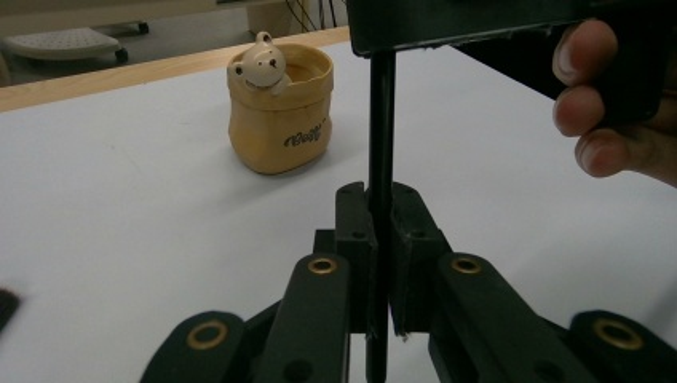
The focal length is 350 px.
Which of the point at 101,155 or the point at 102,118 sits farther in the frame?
the point at 102,118

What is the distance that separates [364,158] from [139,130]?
204 mm

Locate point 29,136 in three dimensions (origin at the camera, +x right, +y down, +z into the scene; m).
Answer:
(-0.264, -0.047, 0.293)

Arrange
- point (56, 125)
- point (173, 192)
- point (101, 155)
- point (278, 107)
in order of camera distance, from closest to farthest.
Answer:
point (278, 107) → point (173, 192) → point (101, 155) → point (56, 125)

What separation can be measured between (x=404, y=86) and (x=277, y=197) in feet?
0.744

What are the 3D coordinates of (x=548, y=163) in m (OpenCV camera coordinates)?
(0.195, -0.026, 0.322)

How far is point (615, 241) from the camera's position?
0.258 m

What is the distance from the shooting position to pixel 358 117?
353 mm

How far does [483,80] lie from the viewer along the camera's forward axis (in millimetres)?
434

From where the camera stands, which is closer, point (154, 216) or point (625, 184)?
point (154, 216)

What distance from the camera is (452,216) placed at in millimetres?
265

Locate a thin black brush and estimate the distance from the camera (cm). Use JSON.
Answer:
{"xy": [380, 120], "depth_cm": 7.6}

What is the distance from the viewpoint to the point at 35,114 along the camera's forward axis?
315mm

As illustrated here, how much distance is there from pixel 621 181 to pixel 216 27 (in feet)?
6.969

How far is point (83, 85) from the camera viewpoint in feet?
1.276

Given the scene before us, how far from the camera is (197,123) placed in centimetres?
32.5

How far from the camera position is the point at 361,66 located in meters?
0.437

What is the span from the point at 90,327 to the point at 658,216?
0.410m
